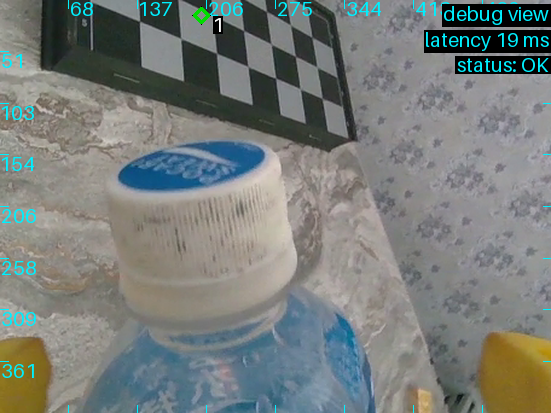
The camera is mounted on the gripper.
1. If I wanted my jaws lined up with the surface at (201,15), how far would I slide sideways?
5.3 centimeters to the left
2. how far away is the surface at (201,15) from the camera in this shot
42.1 centimeters
